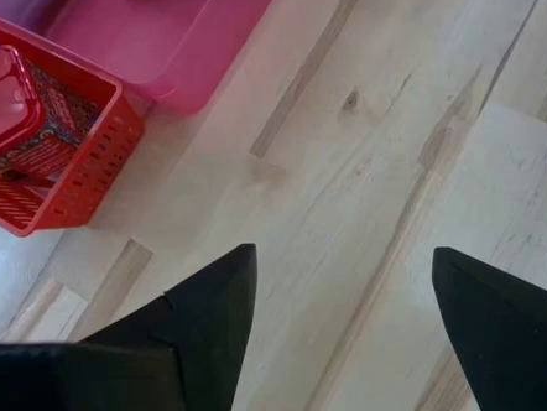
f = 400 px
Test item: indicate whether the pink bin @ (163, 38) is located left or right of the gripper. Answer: left
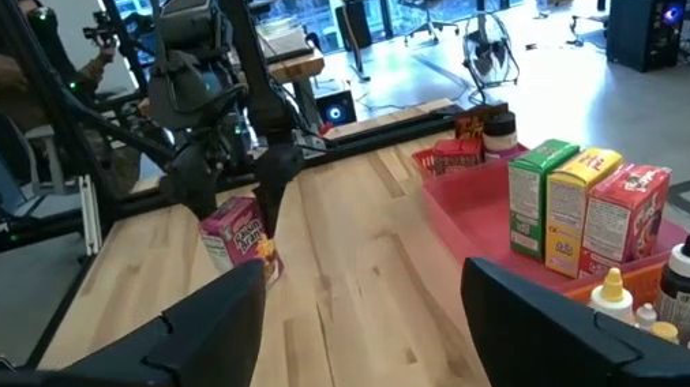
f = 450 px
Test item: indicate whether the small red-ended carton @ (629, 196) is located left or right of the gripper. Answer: right
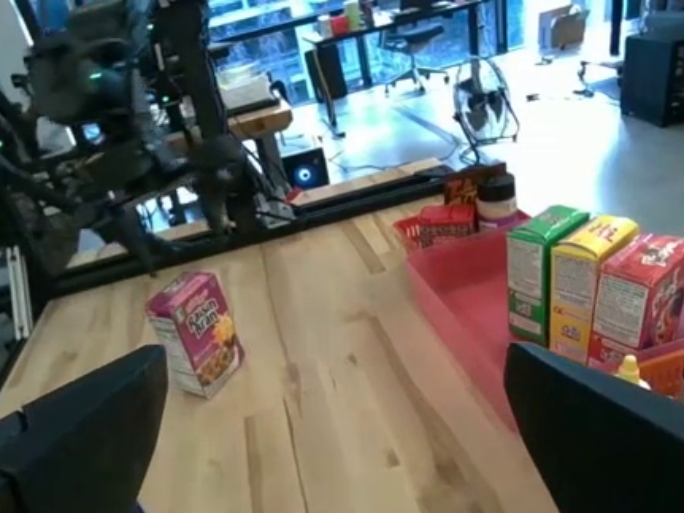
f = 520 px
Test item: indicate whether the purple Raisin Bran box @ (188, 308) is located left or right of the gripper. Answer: left
